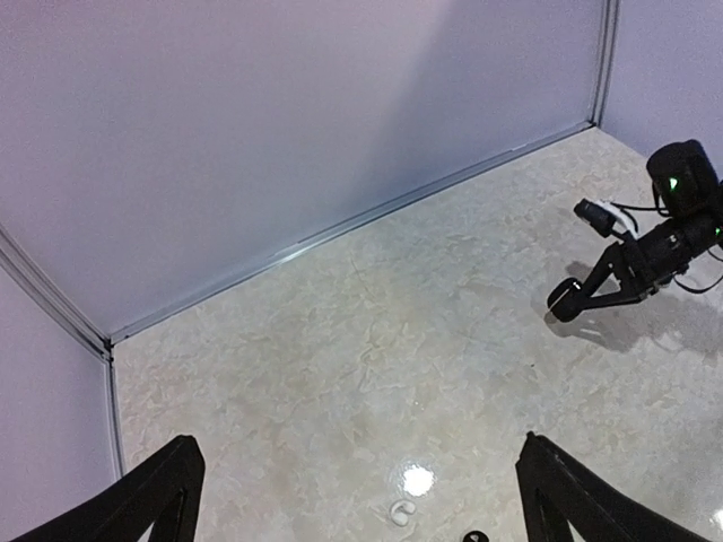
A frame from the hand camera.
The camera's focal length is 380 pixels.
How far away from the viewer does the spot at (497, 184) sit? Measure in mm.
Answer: 659 millimetres
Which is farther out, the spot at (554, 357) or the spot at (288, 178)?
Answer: the spot at (288, 178)
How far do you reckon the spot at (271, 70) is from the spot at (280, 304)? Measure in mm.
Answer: 330 millimetres
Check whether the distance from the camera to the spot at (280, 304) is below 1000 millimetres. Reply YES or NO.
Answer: YES
